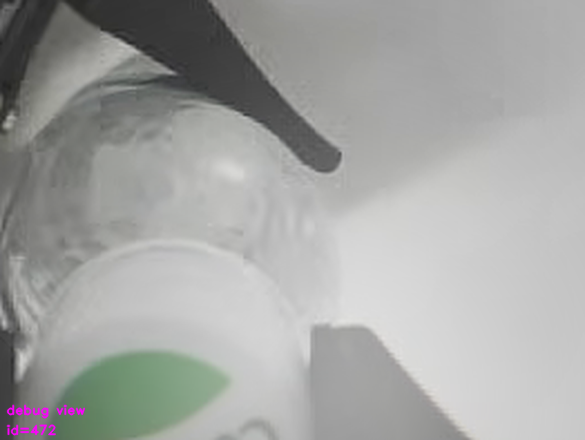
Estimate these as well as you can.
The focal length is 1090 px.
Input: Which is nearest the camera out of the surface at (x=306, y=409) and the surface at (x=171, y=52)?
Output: the surface at (x=306, y=409)
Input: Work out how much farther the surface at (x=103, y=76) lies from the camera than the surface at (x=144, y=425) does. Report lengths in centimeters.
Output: 16.7cm
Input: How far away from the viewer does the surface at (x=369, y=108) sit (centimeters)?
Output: 28.6cm
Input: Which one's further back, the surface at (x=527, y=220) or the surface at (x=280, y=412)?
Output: the surface at (x=527, y=220)
